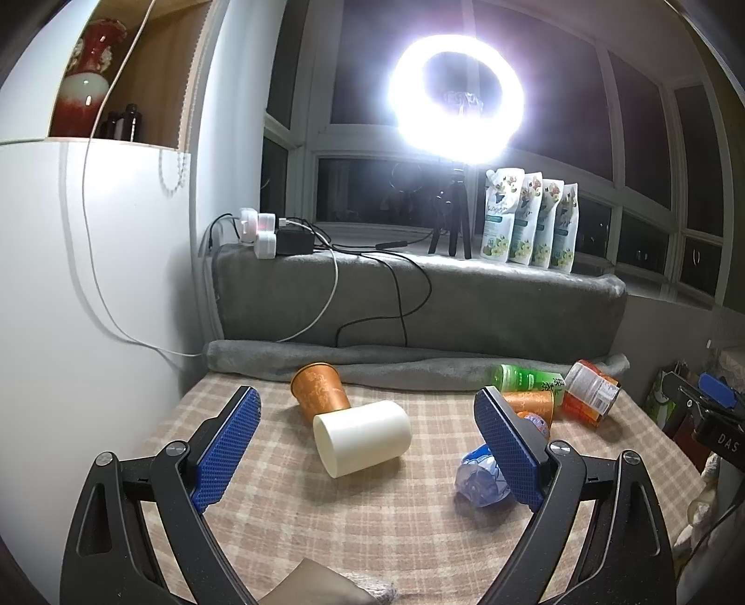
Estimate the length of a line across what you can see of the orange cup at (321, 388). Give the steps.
Real size ≈ 6.3 cm
Edge pixels: (296, 399), (340, 381)
Size in pixels = sqrt((340 - 296)^2 + (399 - 381)^2) = 48 px
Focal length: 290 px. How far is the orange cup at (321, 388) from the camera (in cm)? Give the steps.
Distance from the camera = focal length * real size / size in pixels = 290 * 6.3 / 48 = 38.1 cm
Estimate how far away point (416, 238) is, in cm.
116.0
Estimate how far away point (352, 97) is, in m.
0.979
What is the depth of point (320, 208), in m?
1.186
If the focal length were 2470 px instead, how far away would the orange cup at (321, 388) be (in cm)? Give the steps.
Distance from the camera = focal length * real size / size in pixels = 2470 * 6.3 / 48 = 324.2 cm
